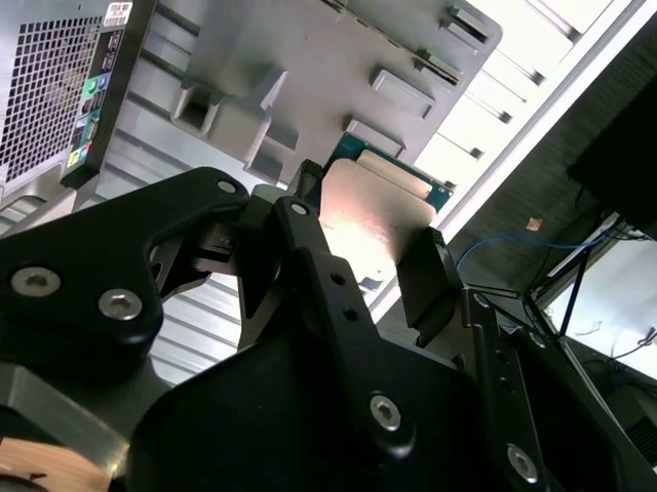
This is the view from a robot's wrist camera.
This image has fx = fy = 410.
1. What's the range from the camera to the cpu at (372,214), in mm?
It's roughly 149 mm from the lens.
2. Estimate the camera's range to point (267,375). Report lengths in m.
It's about 0.069 m away.
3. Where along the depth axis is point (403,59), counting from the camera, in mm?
Close to 337 mm.
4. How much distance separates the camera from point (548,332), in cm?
I'd say 121.1 cm.
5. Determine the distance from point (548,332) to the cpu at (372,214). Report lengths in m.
Straight line: 1.275 m.
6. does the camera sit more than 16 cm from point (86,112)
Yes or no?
yes
